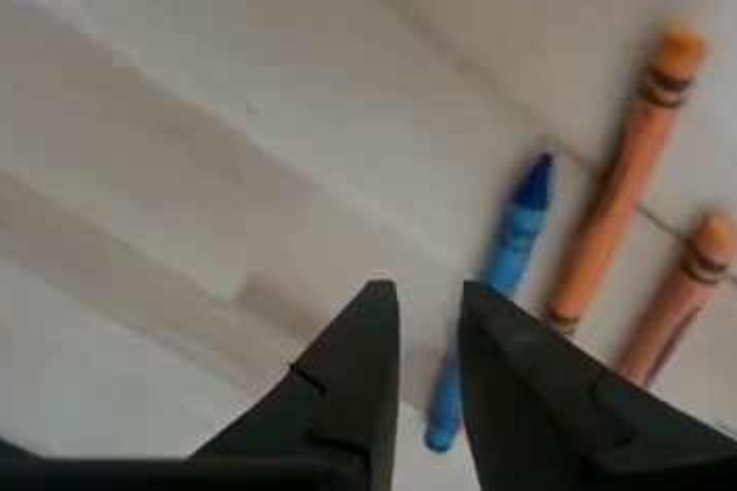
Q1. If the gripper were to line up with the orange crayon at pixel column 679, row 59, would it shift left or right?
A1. Right

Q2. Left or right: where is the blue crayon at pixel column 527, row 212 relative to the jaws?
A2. Right

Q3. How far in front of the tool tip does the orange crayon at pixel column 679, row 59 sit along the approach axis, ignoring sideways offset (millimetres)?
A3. 34 mm

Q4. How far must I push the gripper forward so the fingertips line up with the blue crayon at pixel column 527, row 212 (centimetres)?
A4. 4 cm

